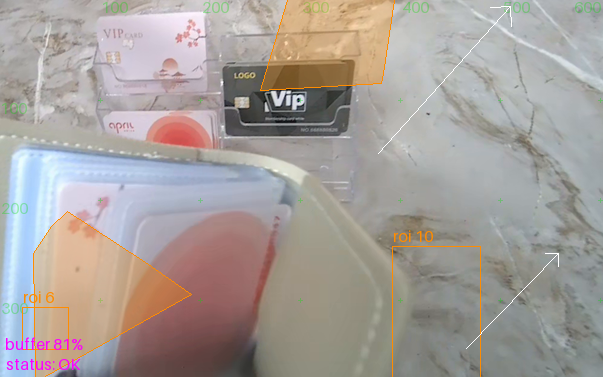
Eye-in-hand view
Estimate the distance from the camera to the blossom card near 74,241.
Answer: approx. 3.5 in
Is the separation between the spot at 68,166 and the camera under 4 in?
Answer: yes
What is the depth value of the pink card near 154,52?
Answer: approx. 11.5 in
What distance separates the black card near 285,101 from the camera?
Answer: approx. 12.1 in
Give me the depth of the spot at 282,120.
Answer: approx. 12.4 in
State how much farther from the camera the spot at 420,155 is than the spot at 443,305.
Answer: approx. 2.2 in
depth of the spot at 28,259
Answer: approx. 3.6 in
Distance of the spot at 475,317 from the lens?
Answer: approx. 12.7 in
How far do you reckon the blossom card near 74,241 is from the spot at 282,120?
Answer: approx. 9.3 in
